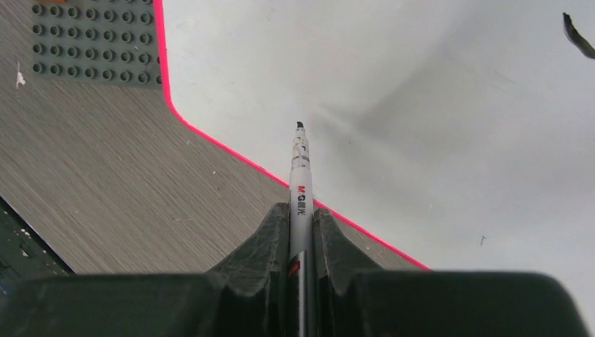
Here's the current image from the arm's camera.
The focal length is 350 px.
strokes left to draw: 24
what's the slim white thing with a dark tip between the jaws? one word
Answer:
Marker
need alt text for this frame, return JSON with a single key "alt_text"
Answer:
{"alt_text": "Wrist camera view of a dark gripper holding a pen over a white board with a pink edge on a wooden surface"}
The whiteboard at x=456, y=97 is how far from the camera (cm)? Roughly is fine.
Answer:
The whiteboard at x=456, y=97 sits about 15 cm away.
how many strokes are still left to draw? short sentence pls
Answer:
There are 24 strokes left to draw.
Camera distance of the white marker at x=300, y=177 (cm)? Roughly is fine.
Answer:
About 15 cm from the camera.
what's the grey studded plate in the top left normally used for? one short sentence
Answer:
It's a baseplate for building on with toy bricks.
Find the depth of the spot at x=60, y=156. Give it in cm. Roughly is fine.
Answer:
33 cm.
